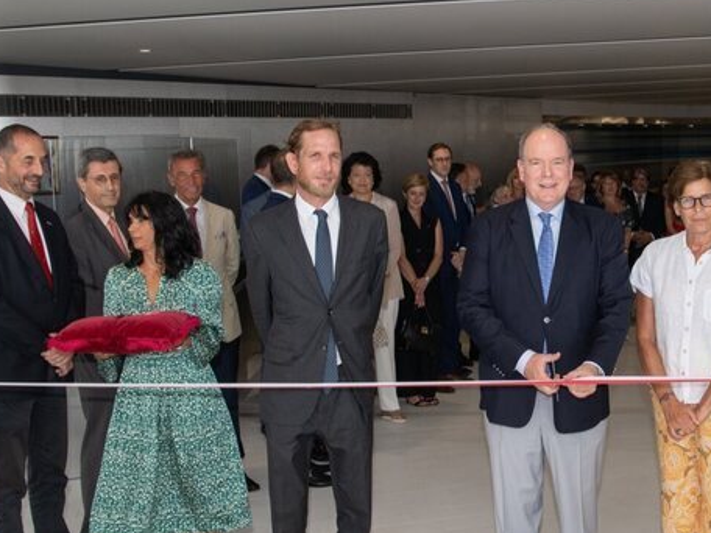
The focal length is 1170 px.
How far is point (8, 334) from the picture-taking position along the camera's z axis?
5.13 metres

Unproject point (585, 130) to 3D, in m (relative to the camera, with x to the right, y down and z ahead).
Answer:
(3.78, -2.25, 18.99)

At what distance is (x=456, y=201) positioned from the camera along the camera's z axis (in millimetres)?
9818

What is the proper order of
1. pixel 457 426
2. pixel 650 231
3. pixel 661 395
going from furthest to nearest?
pixel 650 231 → pixel 457 426 → pixel 661 395

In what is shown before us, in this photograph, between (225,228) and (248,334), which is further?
(248,334)

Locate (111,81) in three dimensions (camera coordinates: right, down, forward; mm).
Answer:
(-1851, -1419, 9383)

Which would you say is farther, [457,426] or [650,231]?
[650,231]

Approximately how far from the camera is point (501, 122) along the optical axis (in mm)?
15693

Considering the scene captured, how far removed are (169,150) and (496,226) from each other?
4.99 meters

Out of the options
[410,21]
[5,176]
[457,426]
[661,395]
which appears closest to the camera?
[661,395]

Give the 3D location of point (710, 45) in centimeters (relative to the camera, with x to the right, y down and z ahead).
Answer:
(271, -170, 874)

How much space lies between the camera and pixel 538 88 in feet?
45.3

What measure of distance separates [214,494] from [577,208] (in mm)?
1962

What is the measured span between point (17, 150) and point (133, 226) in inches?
24.2

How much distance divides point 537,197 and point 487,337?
55cm

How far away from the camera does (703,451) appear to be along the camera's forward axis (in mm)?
4202

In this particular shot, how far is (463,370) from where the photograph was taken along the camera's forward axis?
10683 millimetres

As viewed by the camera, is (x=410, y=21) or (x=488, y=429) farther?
(x=410, y=21)

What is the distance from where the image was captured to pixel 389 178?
1334 cm

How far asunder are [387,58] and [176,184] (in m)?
2.72

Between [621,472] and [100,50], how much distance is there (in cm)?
430

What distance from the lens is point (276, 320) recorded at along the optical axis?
4486 mm

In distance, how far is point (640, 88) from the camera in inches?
551
